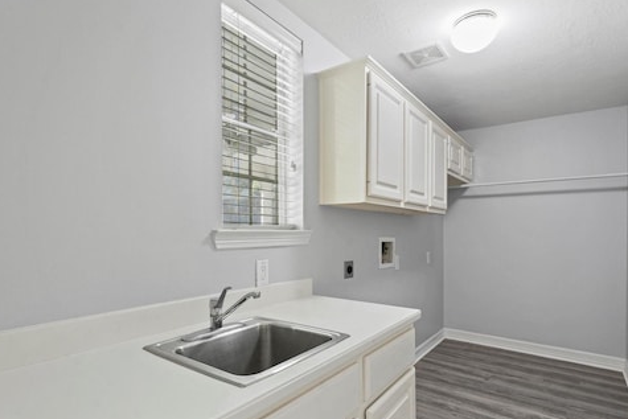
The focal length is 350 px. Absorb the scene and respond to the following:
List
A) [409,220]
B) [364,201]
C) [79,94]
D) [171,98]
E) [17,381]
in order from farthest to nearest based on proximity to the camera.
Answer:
[409,220] → [364,201] → [171,98] → [79,94] → [17,381]

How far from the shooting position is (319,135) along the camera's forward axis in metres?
2.08

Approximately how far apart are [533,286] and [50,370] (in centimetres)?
393

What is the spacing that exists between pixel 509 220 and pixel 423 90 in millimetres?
1735

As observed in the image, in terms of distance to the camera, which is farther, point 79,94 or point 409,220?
point 409,220

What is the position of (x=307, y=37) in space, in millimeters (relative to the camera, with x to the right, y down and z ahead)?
(-33, -967, 2068)

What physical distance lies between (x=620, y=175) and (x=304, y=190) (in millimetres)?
2870

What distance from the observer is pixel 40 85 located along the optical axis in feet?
3.43

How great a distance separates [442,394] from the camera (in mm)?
2532

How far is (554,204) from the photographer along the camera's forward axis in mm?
3456

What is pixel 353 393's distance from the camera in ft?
3.63

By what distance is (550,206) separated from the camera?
348cm

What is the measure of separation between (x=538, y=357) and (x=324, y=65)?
3.38 m

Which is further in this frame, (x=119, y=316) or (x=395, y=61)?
(x=395, y=61)

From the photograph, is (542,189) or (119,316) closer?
(119,316)

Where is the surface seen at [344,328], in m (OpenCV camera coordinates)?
(0.12, 0.45, 1.29)

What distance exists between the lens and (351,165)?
194cm

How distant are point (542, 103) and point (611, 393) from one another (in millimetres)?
2464

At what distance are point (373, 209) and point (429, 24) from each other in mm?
1124

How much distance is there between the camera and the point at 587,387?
2.65 metres

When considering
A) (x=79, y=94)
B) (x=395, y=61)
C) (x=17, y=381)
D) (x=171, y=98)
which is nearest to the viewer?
(x=17, y=381)

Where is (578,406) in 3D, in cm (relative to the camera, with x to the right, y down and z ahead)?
(188, 140, 235)

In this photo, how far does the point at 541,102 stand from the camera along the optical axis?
3179mm
